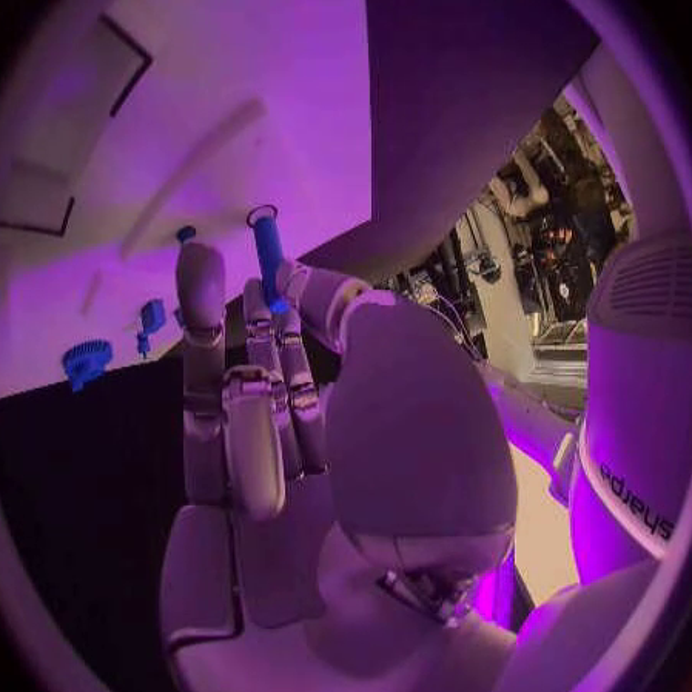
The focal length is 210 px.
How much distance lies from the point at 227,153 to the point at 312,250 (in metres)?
0.15

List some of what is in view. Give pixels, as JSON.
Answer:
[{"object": "slim blue peg", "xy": [268, 251]}]

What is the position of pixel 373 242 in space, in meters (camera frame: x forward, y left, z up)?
(0.289, -0.041, 0.121)

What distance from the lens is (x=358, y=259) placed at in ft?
1.09

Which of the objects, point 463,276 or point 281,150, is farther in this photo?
point 463,276

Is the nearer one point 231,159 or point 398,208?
point 231,159

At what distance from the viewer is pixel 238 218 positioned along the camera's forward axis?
4.43 inches

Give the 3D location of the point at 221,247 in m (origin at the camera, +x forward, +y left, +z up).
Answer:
(0.128, 0.090, 0.058)

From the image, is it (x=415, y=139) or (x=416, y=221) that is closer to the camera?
(x=415, y=139)

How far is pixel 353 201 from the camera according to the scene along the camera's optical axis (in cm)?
16.9

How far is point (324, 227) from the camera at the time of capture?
0.19 metres

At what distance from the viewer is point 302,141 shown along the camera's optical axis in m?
0.09

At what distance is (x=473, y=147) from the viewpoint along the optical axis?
0.464 ft

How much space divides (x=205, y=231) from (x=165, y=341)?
0.21 meters

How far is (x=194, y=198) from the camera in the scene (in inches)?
3.13

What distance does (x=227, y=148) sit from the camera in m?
0.07

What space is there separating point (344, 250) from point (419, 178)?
12.7cm

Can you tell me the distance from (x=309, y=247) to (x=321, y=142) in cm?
11.9
